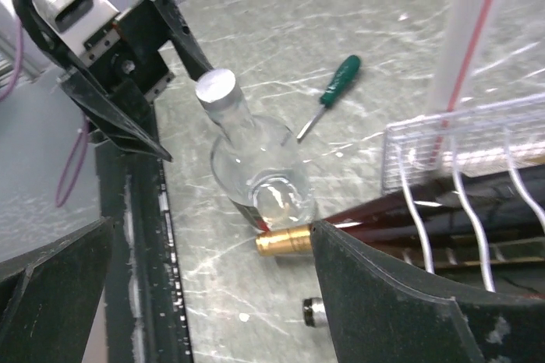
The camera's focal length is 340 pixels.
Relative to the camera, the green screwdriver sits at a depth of 19 inches.
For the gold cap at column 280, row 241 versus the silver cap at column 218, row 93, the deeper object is the gold cap.
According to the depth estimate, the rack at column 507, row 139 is 11 inches from the camera.
